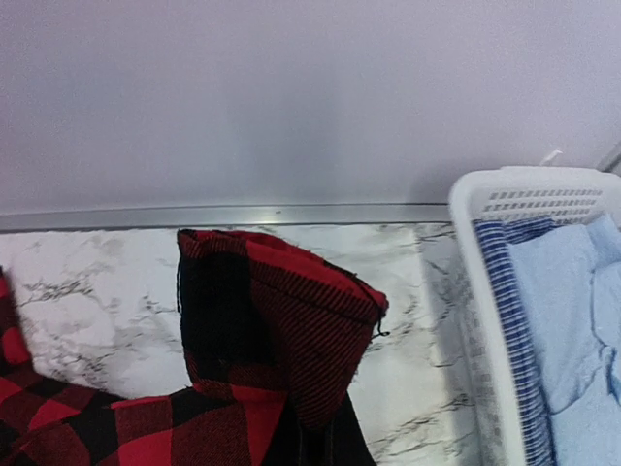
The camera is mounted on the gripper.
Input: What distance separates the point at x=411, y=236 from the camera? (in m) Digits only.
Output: 0.322
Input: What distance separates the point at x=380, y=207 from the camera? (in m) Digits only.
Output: 0.338
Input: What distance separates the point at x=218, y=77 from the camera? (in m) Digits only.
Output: 0.200
